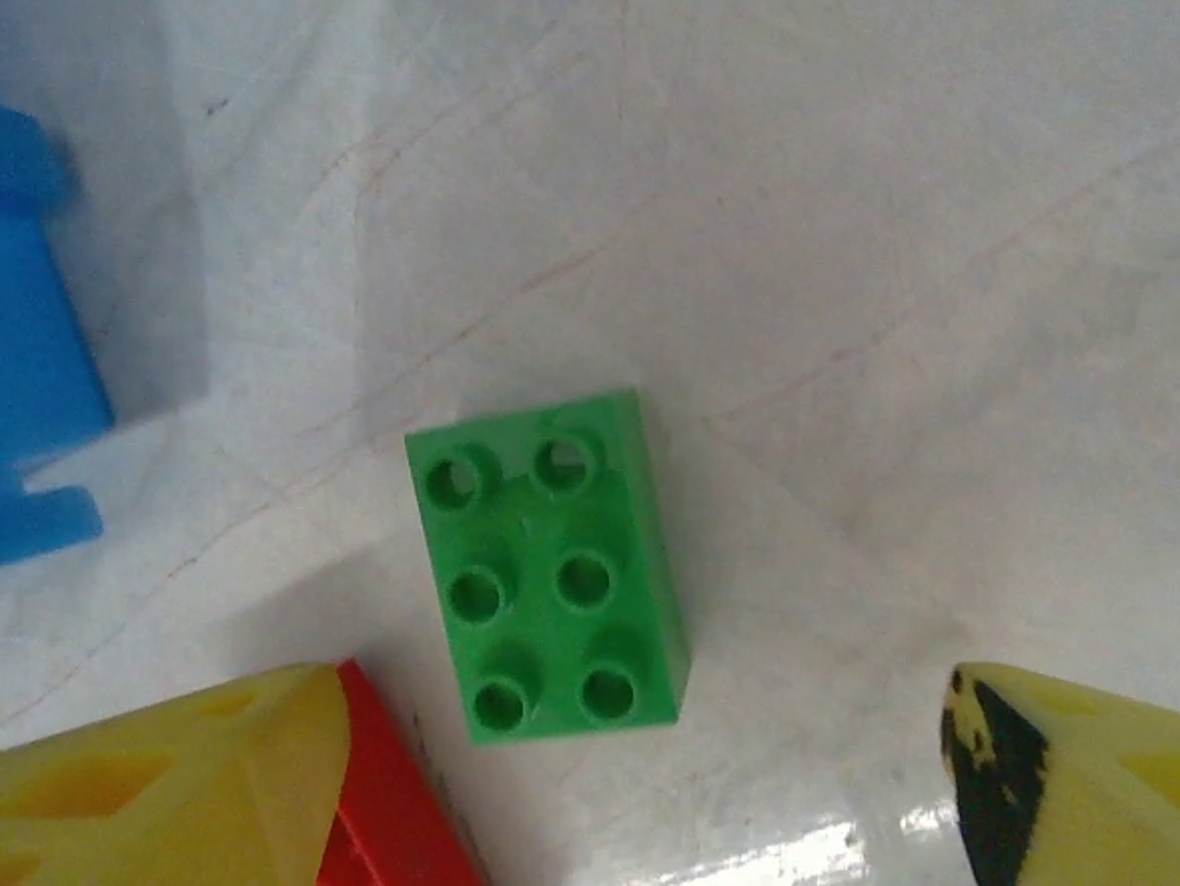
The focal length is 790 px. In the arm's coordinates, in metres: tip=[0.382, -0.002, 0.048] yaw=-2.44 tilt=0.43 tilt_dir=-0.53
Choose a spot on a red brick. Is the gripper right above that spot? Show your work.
Red brick: at (401, 796)
Spot straight below the gripper: (661, 655)
Offset right in the image ≈ -0.045 m
Offset up in the image ≈ -0.031 m
Image right, in the arm's axes = (cos(yaw), sin(yaw)) = (cos(-2.44), sin(-2.44)) = (-0.764, -0.645)
Image up, in the arm's axes = (-sin(yaw), cos(yaw)) = (0.645, -0.764)
Move = offset right × image right + offset up × image up = -0.045 × (-0.764, -0.645) + (-0.031) × (0.645, -0.764) = (0.014, 0.053) m
Goal = tip + move = (0.382, -0.002) + (0.014, 0.053) = (0.396, 0.051) m
Distance to move = √(0.014² + 0.053²) = 0.055 m
Lined up (within 0.02 m)? 0.055 ≥ 0.02, so no
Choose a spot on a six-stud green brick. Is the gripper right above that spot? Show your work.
Six-stud green brick: at (547, 568)
Spot straight below the gripper: (661, 655)
Offset right in the image ≈ -0.017 m
Offset up in the image ≈ 0.011 m
Image right, in the arm's axes = (cos(yaw), sin(yaw)) = (cos(-2.44), sin(-2.44)) = (-0.764, -0.645)
Image up, in the arm's axes = (-sin(yaw), cos(yaw)) = (0.645, -0.764)
Move = offset right × image right + offset up × image up = -0.017 × (-0.764, -0.645) + 0.011 × (0.645, -0.764) = (0.020, 0.003) m
Goal = tip + move = (0.382, -0.002) + (0.020, 0.003) = (0.402, 0.001) m
Distance to move = √(0.020² + 0.003²) = 0.02022 m
Lined up (within 0.02 m)? 0.02022 ≥ 0.02, so no
